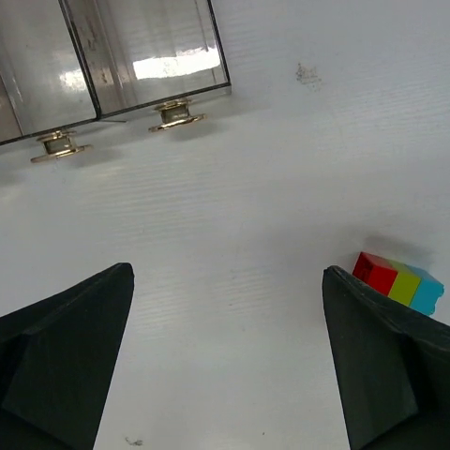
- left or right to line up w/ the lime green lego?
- Right!
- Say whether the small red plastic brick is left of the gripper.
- nope
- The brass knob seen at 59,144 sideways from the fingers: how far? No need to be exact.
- 11 centimeters to the left, approximately.
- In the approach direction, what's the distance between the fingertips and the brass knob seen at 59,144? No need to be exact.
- Close to 11 centimeters.
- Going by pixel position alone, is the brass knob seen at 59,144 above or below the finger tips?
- In the photo, the brass knob seen at 59,144 is above the finger tips.
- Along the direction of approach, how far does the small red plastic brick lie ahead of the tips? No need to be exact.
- Around 7 centimeters forward.
